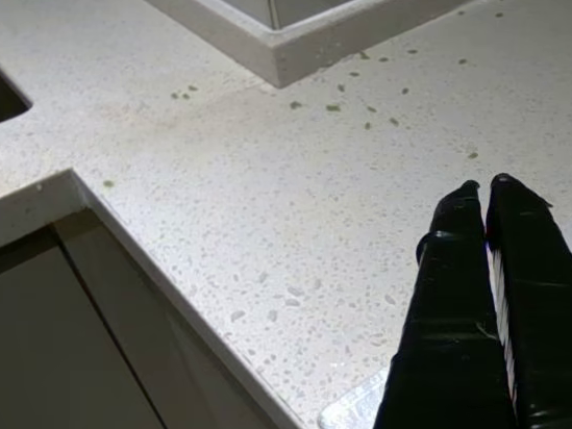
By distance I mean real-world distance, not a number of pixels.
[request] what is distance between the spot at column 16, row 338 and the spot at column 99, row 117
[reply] 0.196 m
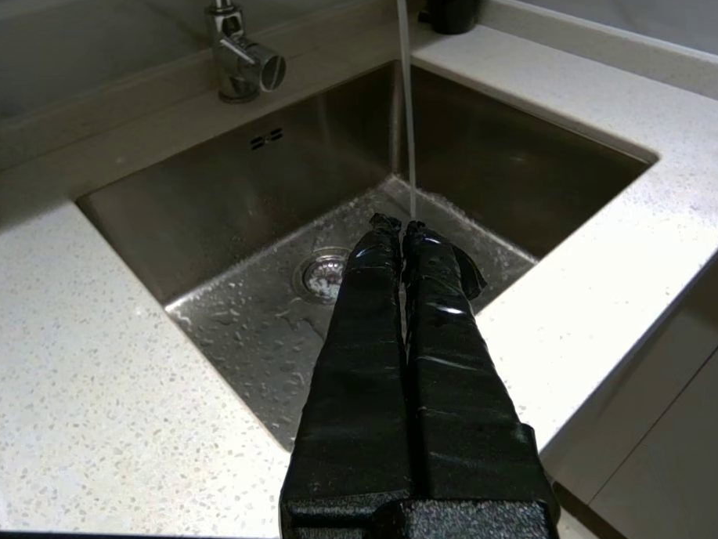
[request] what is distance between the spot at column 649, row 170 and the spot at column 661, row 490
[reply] 0.599 m
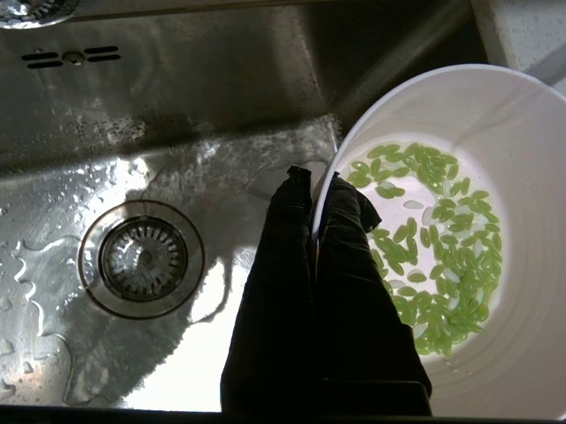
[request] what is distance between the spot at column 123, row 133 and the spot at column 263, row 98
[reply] 0.124 m
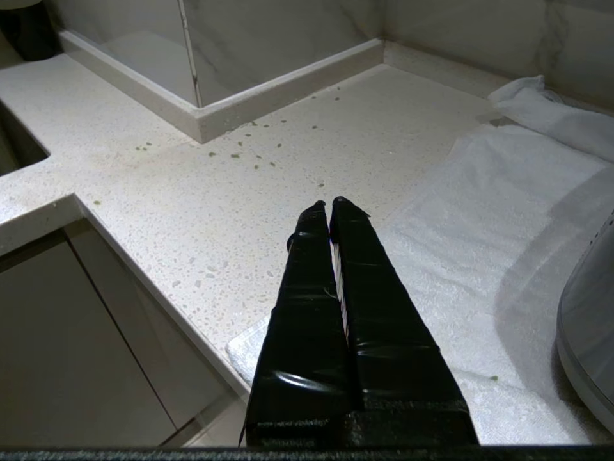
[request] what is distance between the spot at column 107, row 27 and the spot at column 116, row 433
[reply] 0.747 m
